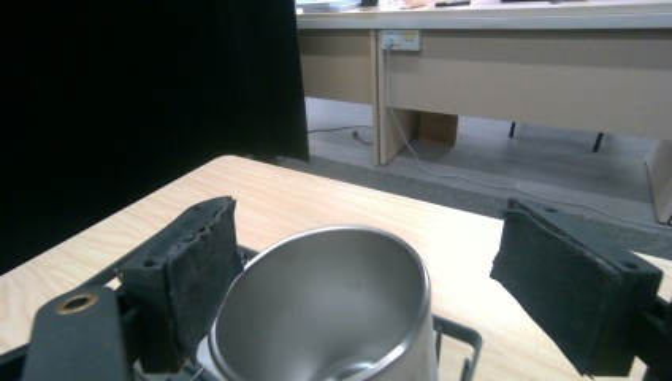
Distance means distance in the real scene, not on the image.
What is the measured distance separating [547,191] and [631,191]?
343 millimetres

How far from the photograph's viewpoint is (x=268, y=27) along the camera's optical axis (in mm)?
1394

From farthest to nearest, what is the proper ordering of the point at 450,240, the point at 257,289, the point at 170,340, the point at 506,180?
the point at 506,180, the point at 450,240, the point at 257,289, the point at 170,340

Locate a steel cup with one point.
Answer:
(325, 310)

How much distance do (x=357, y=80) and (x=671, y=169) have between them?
1371 mm

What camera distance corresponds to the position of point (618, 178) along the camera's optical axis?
1.578m

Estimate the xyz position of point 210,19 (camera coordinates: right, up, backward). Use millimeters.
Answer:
(-447, 615, -1226)

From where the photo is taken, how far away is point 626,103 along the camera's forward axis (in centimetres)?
120.3

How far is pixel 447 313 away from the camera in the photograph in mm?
298

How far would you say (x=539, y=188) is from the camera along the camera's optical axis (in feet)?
5.137

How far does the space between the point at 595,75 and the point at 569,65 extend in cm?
8.8

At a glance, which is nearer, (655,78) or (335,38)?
(655,78)

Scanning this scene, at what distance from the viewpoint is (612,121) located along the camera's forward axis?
124.9 centimetres

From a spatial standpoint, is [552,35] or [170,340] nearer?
[170,340]

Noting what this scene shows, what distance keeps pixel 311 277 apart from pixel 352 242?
30 millimetres

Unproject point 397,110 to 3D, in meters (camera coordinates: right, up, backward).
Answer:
(0.322, 0.419, -1.776)

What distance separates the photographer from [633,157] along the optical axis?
5.657 feet

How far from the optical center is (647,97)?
1.164 metres
